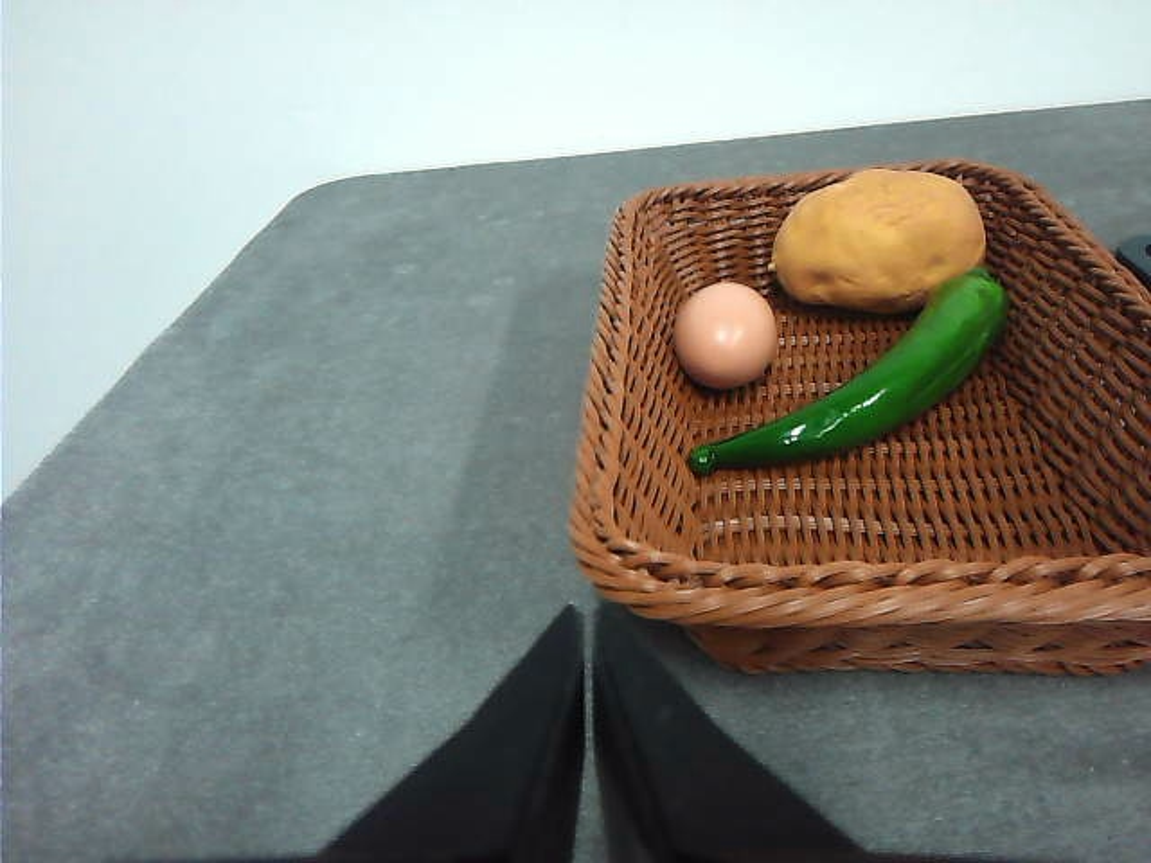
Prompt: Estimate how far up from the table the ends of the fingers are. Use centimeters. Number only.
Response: 11.3

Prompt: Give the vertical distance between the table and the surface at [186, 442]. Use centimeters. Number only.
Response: 0.0

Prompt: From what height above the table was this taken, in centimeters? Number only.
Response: 20.7

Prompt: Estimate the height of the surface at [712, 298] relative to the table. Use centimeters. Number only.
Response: 5.4

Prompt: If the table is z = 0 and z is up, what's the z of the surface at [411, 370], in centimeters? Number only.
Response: 0.0

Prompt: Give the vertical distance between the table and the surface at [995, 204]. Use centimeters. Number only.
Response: 5.6

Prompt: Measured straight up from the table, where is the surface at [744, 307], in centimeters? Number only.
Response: 5.1

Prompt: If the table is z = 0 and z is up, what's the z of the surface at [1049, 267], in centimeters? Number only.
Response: 5.2

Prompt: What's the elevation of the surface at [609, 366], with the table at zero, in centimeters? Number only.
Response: 6.3

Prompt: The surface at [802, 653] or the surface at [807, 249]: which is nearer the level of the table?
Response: surface at [802, 653]

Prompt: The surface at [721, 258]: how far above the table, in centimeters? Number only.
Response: 2.9

